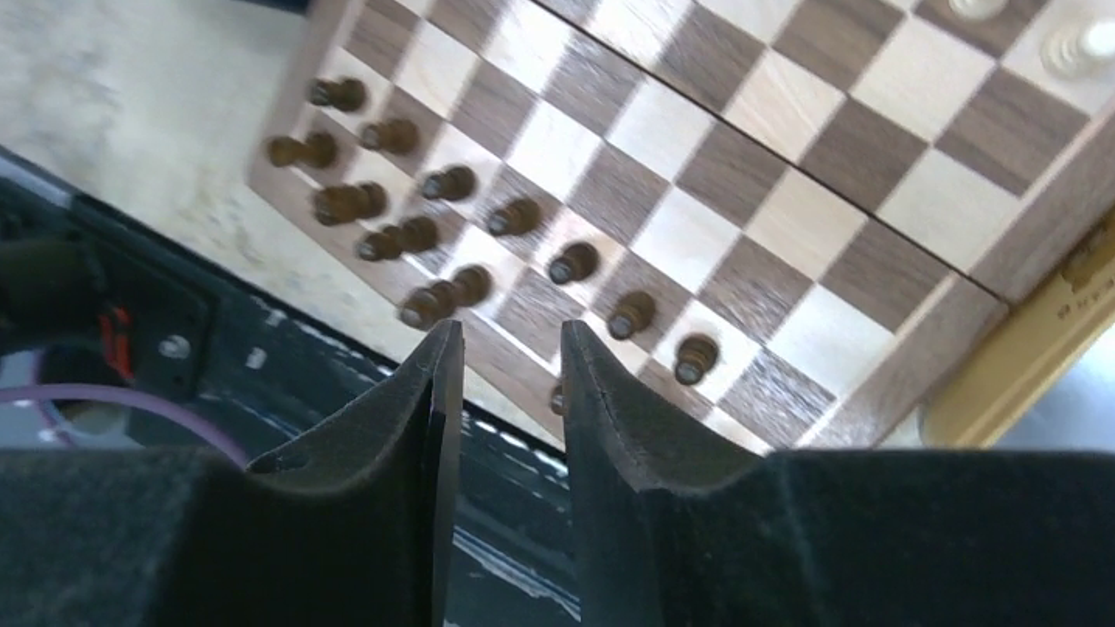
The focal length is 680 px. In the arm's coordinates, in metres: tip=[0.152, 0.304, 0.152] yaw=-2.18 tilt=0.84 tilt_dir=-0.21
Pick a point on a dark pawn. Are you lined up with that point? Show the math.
Dark pawn: at (572, 266)
Spot straight below the gripper: (638, 263)
Gap right in the image: about -0.018 m
Gap up in the image: about 0.002 m
Image right, in the arm's axes = (cos(yaw), sin(yaw)) = (cos(-2.18), sin(-2.18)) = (-0.572, -0.820)
Image up, in the arm's axes = (-sin(yaw), cos(yaw)) = (0.820, -0.572)
Move = gap right * image right + gap up * image up = -0.018 * (-0.572, -0.820) + 0.002 * (0.820, -0.572) = (0.012, 0.014) m
Goal = tip + move = (0.152, 0.304) + (0.012, 0.014) = (0.164, 0.318) m
Length of the move = sqrt(0.012^2 + 0.014^2) = 0.018 m
Lined up (within 0.02 m)? 0.018 < 0.02, so yes
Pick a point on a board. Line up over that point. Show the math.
Board: at (800, 142)
Spot straight below the gripper: (638, 263)
Gap right in the image: about 0.055 m
Gap up in the image: about 0.046 m
Image right, in the arm's axes = (cos(yaw), sin(yaw)) = (cos(-2.18), sin(-2.18)) = (-0.572, -0.820)
Image up, in the arm's axes = (-sin(yaw), cos(yaw)) = (0.820, -0.572)
Move = gap right * image right + gap up * image up = 0.055 * (-0.572, -0.820) + 0.046 * (0.820, -0.572) = (0.006, -0.071) m
Goal = tip + move = (0.152, 0.304) + (0.006, -0.071) = (0.158, 0.233) m
Length of the move = sqrt(0.006^2 + (-0.071)^2) = 0.071 m
Lined up before the move (within 0.02 m)? 0.071 >= 0.02, so no
